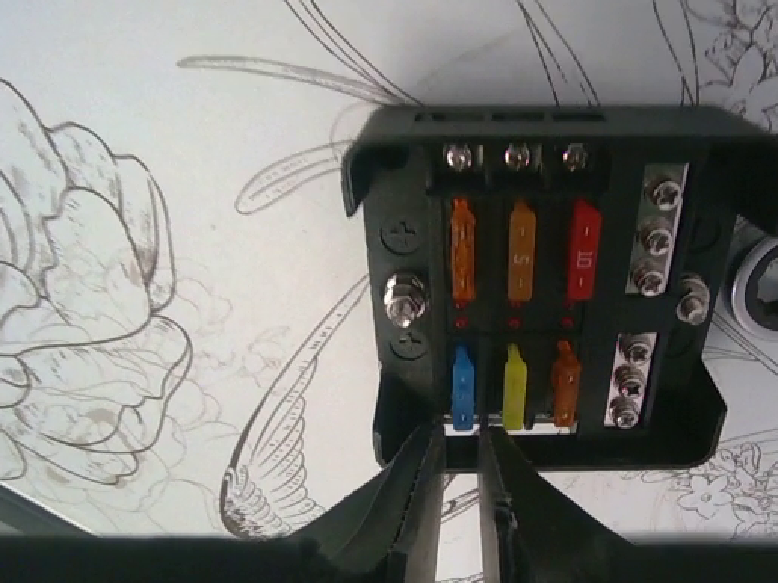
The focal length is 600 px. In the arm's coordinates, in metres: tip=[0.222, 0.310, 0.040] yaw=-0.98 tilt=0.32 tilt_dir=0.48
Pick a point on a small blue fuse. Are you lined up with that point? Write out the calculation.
Small blue fuse: pixel (463, 370)
Going straight down, the gripper lands at: (447, 425)
Offset right in the picture ≈ 0.004 m
Offset up in the picture ≈ 0.015 m
Picture right, in the arm's axes = (cos(yaw), sin(yaw)) = (cos(-0.98), sin(-0.98)) = (0.557, -0.830)
Picture up, in the arm's axes = (-sin(yaw), cos(yaw)) = (0.830, 0.557)
Move = offset right * picture right + offset up * picture up = 0.004 * (0.557, -0.830) + 0.015 * (0.830, 0.557) = (0.015, 0.005) m
New position = tip + move = (0.222, 0.310) + (0.015, 0.005) = (0.237, 0.315) m
Distance to move = sqrt(0.015^2 + 0.005^2) = 0.016 m
Lined up (within 0.02 m)? 0.016 < 0.02, so yes
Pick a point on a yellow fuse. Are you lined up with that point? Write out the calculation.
Yellow fuse: pixel (514, 385)
Going straight down, the gripper lands at: (447, 425)
Offset right in the picture ≈ 0.017 m
Offset up in the picture ≈ 0.013 m
Picture right, in the arm's axes = (cos(yaw), sin(yaw)) = (cos(-0.98), sin(-0.98)) = (0.557, -0.830)
Picture up, in the arm's axes = (-sin(yaw), cos(yaw)) = (0.830, 0.557)
Move = offset right * picture right + offset up * picture up = 0.017 * (0.557, -0.830) + 0.013 * (0.830, 0.557) = (0.020, -0.007) m
New position = tip + move = (0.222, 0.310) + (0.020, -0.007) = (0.242, 0.303) m
Distance to move = sqrt(0.020^2 + (-0.007)^2) = 0.021 m
Lined up (within 0.02 m)? 0.021 >= 0.02, so no
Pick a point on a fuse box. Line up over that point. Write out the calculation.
Fuse box: pixel (550, 242)
Going straight down, the gripper lands at: (447, 425)
Offset right in the picture ≈ 0.024 m
Offset up in the picture ≈ 0.047 m
Picture right, in the arm's axes = (cos(yaw), sin(yaw)) = (cos(-0.98), sin(-0.98)) = (0.557, -0.830)
Picture up, in the arm's axes = (-sin(yaw), cos(yaw)) = (0.830, 0.557)
Move = offset right * picture right + offset up * picture up = 0.024 * (0.557, -0.830) + 0.047 * (0.830, 0.557) = (0.052, 0.006) m
New position = tip + move = (0.222, 0.310) + (0.052, 0.006) = (0.274, 0.316) m
Distance to move = sqrt(0.052^2 + 0.006^2) = 0.052 m
Lined up to begin with (within 0.02 m)? 0.052 >= 0.02, so no
